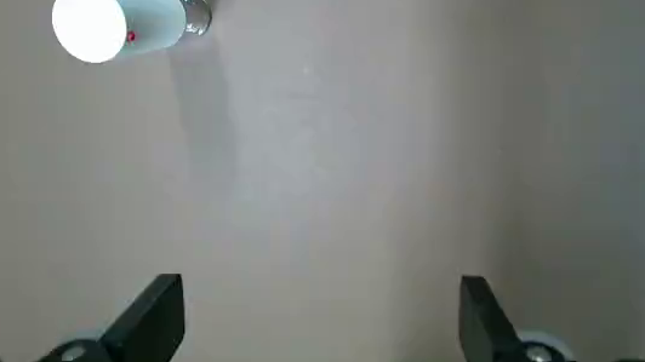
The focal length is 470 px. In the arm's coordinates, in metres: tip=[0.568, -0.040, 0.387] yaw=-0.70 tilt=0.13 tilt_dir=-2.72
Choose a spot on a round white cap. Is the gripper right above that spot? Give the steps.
Round white cap: pixel (87, 17)
Where the gripper would land: (368, 92)
Offset right in the image ≈ -0.203 m
Offset up in the image ≈ 0.085 m
Image right, in the arm's axes = (cos(yaw), sin(yaw)) = (cos(-0.70), sin(-0.70)) = (0.765, -0.644)
Image up, in the arm's axes = (-sin(yaw), cos(yaw)) = (0.644, 0.765)
Move = offset right × image right + offset up × image up = -0.203 × (0.765, -0.644) + 0.085 × (0.644, 0.765) = (-0.101, 0.196) m
New position = tip + move = (0.568, -0.040) + (-0.101, 0.196) = (0.467, 0.156) m
Distance to move = √((-0.101)² + 0.196²) = 0.220 m
Lined up (within 0.02 m)? 0.220 ≥ 0.02, so no
